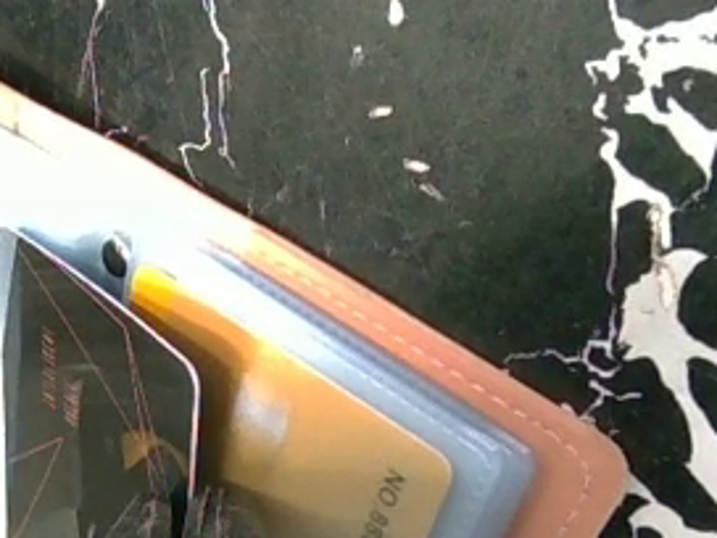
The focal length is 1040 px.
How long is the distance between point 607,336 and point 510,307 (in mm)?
12

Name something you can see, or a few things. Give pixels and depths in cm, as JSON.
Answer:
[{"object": "gold card", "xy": [333, 473], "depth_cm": 13.6}, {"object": "dark card", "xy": [88, 391], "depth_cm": 15.5}]

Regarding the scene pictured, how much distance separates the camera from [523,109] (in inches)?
4.67

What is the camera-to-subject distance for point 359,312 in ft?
0.45

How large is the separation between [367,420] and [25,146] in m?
0.07

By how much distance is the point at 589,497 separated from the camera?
0.12 metres

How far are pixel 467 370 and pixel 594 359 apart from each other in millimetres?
16

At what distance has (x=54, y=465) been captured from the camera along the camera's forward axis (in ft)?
0.55

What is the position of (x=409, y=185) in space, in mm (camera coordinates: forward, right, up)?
(129, 6, 10)

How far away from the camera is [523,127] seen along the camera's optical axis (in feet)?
0.39

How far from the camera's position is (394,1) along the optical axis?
123 mm

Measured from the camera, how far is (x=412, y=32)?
0.12 meters

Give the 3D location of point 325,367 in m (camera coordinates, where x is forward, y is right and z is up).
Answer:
(0.133, -0.004, -0.013)

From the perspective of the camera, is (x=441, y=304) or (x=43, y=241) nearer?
(x=441, y=304)

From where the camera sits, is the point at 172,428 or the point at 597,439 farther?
the point at 172,428

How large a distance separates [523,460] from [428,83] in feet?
0.15

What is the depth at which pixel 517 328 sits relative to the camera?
0.414 feet

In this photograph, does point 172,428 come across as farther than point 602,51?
Yes
